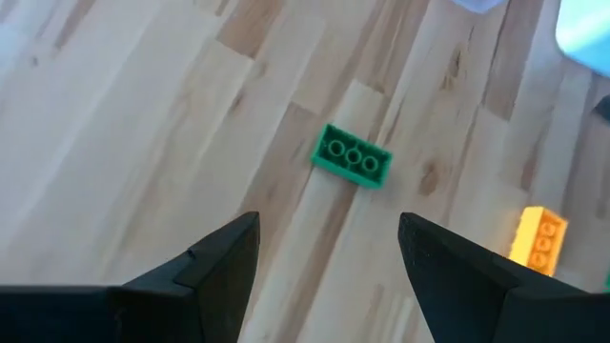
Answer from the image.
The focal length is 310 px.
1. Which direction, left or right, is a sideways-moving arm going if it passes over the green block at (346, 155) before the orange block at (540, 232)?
right
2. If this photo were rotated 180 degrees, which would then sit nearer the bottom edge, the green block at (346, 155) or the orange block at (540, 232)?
the green block
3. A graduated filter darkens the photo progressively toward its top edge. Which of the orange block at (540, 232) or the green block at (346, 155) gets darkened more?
the green block
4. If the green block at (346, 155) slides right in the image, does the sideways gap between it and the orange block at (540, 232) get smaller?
yes
